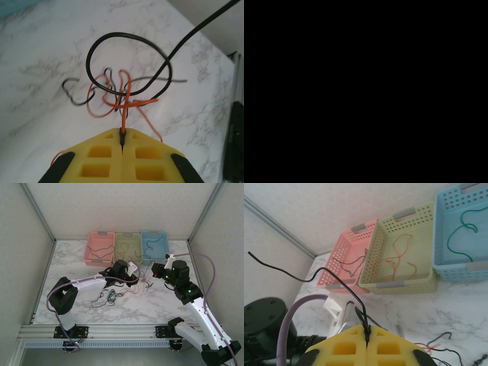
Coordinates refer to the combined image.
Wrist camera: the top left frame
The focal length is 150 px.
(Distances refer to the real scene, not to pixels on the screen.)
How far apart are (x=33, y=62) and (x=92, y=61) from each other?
88 millimetres

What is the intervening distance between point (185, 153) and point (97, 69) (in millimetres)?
213

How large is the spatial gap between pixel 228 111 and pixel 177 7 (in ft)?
1.156

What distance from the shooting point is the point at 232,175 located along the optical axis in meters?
0.276

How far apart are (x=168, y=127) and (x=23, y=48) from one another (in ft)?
0.864

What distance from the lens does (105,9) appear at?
30.9cm

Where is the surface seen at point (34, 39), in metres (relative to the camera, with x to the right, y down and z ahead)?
(-0.132, -0.079, 0.224)

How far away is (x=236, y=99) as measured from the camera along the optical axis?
1.272 ft

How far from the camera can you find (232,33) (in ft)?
1.520

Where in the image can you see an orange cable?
(123,122)

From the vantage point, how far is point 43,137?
0.183 m

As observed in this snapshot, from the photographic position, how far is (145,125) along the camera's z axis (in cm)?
24.9

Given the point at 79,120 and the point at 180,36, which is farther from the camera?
the point at 180,36

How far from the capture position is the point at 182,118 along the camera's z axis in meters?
0.287

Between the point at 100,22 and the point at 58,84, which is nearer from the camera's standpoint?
the point at 58,84

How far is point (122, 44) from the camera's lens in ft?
0.962

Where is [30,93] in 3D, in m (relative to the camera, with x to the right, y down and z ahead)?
(-0.121, 0.003, 0.195)
